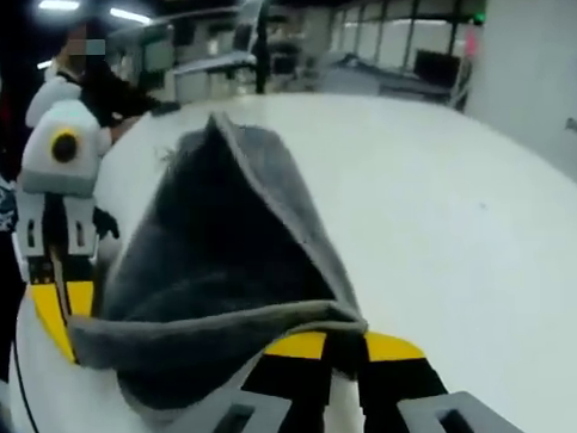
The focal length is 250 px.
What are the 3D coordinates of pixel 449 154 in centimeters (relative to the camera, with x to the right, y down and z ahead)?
(31.3, -12.6, 41.6)

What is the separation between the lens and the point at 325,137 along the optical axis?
1.434 ft

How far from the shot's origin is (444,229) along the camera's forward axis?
233mm

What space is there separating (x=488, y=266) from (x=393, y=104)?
29.38 inches

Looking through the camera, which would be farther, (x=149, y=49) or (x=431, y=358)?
(x=149, y=49)

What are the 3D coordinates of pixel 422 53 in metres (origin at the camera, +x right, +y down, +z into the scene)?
(1.888, -2.525, 2.851)

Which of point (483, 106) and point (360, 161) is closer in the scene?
point (360, 161)

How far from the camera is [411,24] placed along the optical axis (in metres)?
2.999

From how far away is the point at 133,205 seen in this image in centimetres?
27.0

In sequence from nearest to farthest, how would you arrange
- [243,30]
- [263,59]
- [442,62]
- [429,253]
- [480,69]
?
[429,253] < [243,30] < [263,59] < [480,69] < [442,62]

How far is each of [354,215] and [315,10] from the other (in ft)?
19.014

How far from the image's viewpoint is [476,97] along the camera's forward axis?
1881 millimetres

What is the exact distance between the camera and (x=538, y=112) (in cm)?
130.6

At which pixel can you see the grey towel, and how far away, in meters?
(226,241), 0.198 meters

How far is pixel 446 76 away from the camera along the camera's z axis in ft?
8.236

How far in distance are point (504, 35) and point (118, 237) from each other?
3.029 m

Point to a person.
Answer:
(94, 86)

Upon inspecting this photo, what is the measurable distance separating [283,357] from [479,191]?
14.81 inches

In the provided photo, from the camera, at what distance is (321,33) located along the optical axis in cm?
429.1
